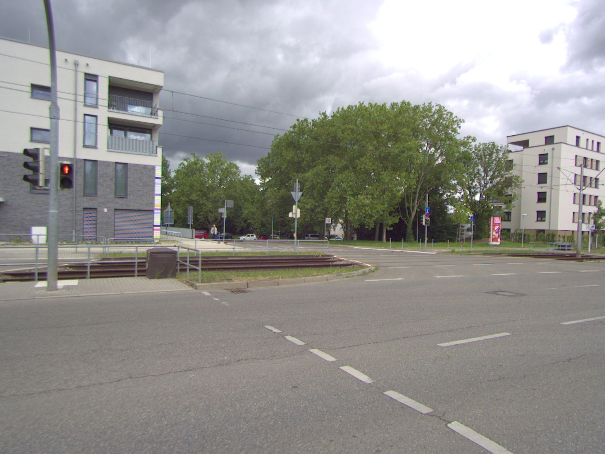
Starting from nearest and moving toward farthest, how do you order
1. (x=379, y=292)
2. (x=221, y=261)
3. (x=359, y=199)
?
(x=379, y=292)
(x=221, y=261)
(x=359, y=199)

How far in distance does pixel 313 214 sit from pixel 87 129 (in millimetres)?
27455

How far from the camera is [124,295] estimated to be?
800 centimetres

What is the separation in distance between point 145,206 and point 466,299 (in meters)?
26.6

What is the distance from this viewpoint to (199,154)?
261 ft

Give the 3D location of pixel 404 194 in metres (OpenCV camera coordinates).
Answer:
(14.71, -4.60, 55.64)

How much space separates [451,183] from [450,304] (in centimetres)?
5218

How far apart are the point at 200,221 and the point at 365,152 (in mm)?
46983

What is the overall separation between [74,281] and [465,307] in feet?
30.4

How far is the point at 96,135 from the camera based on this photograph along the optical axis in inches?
1096

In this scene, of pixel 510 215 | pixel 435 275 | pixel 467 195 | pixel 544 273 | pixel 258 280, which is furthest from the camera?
pixel 510 215

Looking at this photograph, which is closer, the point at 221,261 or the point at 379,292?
the point at 379,292

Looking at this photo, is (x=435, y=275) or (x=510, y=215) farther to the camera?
(x=510, y=215)

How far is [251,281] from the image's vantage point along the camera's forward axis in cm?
1002

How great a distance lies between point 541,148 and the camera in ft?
199

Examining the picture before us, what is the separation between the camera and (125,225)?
2916 centimetres

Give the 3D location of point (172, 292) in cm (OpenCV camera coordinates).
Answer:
(-292, 141, 849)

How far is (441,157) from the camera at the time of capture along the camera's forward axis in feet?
185

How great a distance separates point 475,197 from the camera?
56546 millimetres

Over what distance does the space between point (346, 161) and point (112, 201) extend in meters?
27.0

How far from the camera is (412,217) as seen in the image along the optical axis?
61574mm

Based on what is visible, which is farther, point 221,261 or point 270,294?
point 221,261

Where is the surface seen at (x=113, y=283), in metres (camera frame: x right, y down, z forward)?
(-4.64, 1.33, 9.30)
